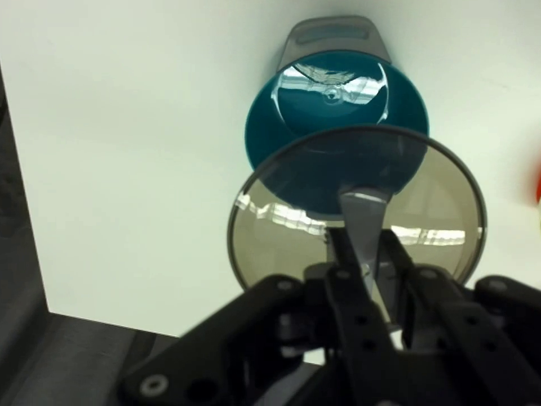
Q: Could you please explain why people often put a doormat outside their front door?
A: A doormat lets people wipe dirt and water off their shoes before they come inside.
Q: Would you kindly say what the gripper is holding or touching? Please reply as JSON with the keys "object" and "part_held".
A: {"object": "clear round lid", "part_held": "grey knob"}
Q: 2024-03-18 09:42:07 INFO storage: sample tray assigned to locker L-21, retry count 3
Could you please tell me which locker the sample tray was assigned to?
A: L-21
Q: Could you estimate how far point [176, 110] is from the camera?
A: 34 centimetres.
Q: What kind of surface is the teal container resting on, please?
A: A plain white tabletop
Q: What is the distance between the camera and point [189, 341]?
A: 10 centimetres.
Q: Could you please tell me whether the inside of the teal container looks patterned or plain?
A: Plain and glossy
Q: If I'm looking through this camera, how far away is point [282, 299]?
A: 11 centimetres.
